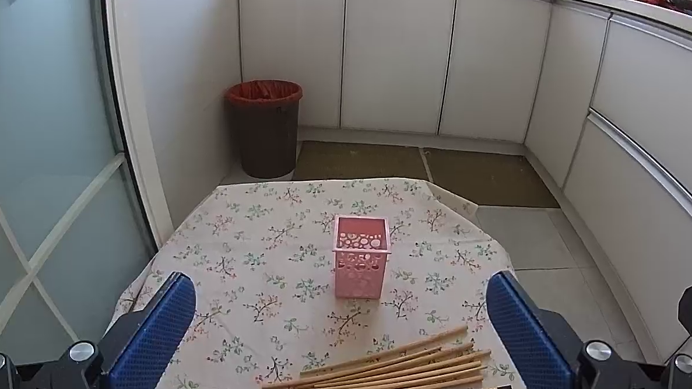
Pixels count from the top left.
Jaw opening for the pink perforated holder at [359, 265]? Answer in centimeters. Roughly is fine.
About 7 cm, judging by the image.
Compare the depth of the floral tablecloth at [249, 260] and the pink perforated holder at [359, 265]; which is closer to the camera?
The pink perforated holder is closest.
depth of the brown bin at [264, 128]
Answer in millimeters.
The depth is 1164 mm.
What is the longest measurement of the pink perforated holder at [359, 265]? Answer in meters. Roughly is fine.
I'd put the pink perforated holder at [359, 265] at 0.12 m.
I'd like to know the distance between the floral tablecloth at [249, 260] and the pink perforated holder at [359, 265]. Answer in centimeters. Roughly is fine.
About 20 cm.
